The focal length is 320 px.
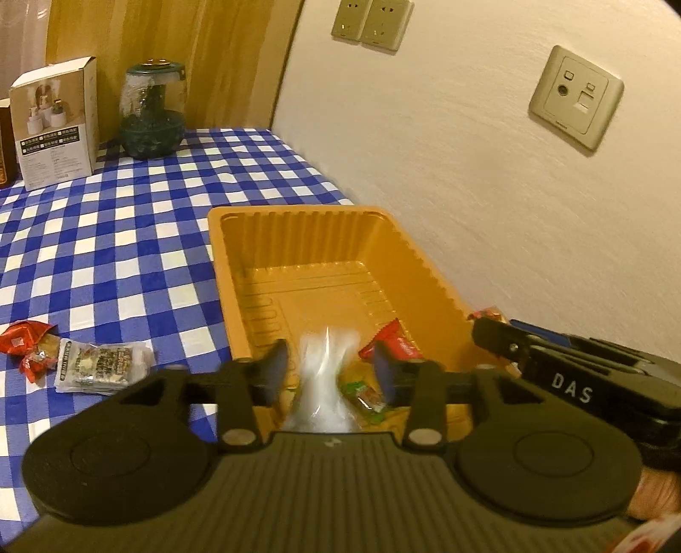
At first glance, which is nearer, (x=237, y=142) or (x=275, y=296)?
(x=275, y=296)

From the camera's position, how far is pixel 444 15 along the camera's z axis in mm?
291

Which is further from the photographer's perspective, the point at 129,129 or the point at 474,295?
the point at 129,129

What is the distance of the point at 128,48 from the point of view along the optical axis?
379mm

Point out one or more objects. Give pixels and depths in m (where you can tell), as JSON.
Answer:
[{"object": "blue-and-white checked tablecloth", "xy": [127, 238], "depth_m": 0.324}, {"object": "white packet", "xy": [325, 374]}, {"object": "textured cream wall", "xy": [489, 204], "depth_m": 0.323}]

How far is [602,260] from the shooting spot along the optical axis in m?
0.23

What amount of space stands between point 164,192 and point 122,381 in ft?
1.00

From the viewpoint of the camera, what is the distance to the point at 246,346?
196 millimetres

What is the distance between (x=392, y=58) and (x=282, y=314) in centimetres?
37.7

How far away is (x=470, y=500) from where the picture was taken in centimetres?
4.0

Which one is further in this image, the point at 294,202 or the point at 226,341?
the point at 294,202

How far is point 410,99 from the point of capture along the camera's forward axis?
37.5cm

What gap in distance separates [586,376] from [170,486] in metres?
0.13

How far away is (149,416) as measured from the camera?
0.06m

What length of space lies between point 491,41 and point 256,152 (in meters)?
0.45

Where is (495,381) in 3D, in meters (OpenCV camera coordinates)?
(0.049, 0.033, 0.081)

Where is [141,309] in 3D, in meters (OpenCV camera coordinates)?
(-0.179, 0.039, 0.262)

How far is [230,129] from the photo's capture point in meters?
0.63
